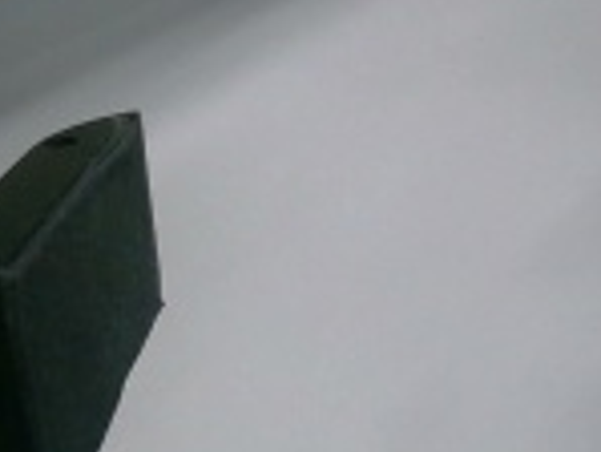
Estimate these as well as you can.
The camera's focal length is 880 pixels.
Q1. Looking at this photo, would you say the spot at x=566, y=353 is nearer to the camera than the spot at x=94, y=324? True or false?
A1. false

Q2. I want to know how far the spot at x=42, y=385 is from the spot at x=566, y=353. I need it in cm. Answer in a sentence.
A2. Taking depth into account, the spot at x=42, y=385 and the spot at x=566, y=353 are 23.1 cm apart.

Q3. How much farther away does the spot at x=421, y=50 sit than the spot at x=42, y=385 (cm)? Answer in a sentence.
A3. Behind the spot at x=42, y=385, at a greater camera distance, sits the spot at x=421, y=50, by 25.3 cm.

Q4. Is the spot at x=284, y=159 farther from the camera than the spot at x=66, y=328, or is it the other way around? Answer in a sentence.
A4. Depth comparison of the spot at x=284, y=159 and the spot at x=66, y=328: the farther is the spot at x=284, y=159.

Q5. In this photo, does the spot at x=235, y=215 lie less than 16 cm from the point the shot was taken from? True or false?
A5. false

